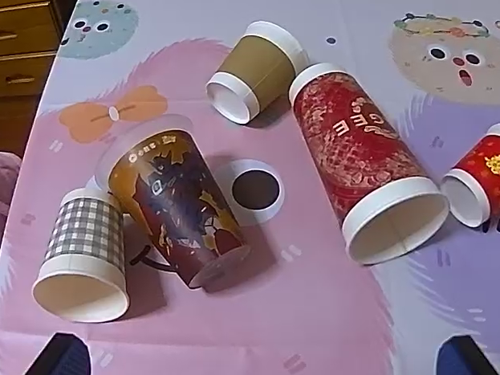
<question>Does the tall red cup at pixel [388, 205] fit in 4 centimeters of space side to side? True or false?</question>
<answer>False</answer>
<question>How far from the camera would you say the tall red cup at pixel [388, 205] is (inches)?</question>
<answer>Around 13.4 inches</answer>
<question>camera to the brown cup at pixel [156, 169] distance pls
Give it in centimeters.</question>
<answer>Around 36.6 centimeters</answer>
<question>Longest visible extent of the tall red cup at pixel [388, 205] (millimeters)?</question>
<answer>Around 178 millimeters</answer>
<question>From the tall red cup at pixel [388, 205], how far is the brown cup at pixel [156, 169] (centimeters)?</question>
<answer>Around 17.2 centimeters</answer>
